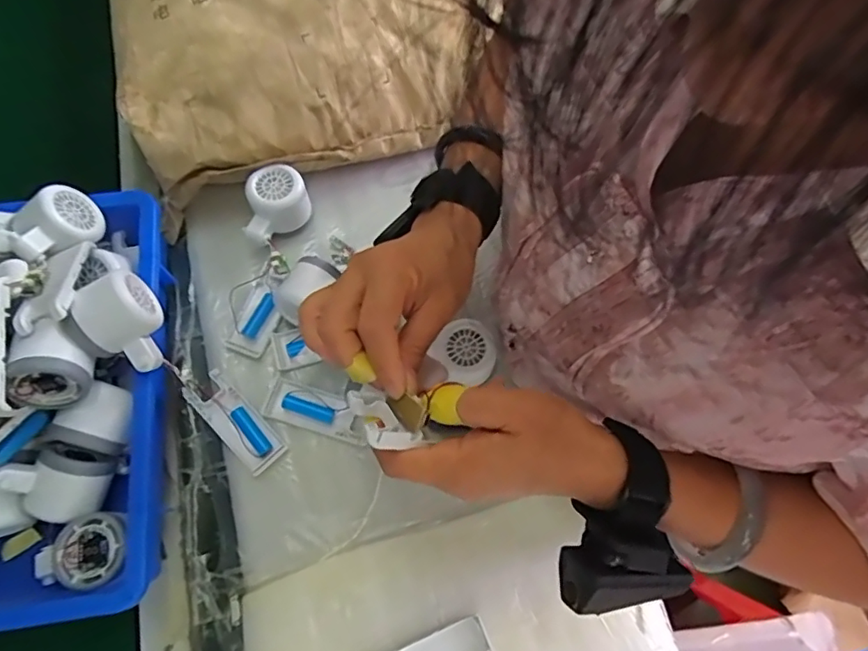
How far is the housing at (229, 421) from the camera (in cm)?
52.5
